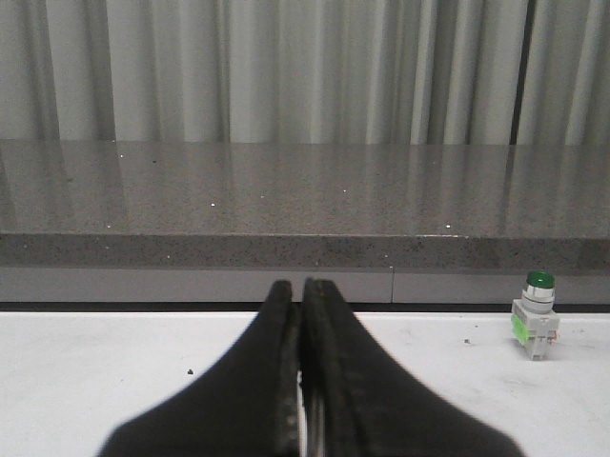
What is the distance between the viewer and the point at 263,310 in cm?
10.5

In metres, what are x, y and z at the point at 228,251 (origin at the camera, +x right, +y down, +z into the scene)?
(-0.087, 0.050, 0.523)

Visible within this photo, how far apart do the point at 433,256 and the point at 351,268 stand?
0.301ft

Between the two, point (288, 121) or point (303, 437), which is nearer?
point (303, 437)

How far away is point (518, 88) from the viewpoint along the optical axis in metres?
1.092

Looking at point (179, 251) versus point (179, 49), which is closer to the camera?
point (179, 251)

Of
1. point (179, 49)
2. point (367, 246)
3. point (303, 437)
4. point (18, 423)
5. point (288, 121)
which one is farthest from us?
point (288, 121)

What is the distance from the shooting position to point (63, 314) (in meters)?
0.538

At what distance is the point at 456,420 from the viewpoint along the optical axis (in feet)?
0.208

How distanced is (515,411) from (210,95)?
37.31 inches

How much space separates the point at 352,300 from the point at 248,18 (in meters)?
0.740

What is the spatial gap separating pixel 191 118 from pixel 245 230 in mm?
668

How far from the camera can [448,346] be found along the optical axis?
480mm

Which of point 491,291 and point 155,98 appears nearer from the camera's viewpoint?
point 491,291

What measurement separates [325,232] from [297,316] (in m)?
0.414

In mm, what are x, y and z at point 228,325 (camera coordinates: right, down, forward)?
(-86, 130, 518)

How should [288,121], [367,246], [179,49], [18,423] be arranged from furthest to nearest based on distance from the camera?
[288,121], [179,49], [367,246], [18,423]

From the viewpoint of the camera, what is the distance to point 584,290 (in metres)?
0.545

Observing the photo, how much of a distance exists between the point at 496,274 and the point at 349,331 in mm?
487

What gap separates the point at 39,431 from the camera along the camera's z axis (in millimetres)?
364

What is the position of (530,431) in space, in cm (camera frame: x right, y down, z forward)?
(17.6, 17.6, 36.8)

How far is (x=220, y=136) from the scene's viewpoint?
3.838 ft

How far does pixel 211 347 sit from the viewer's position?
475 mm
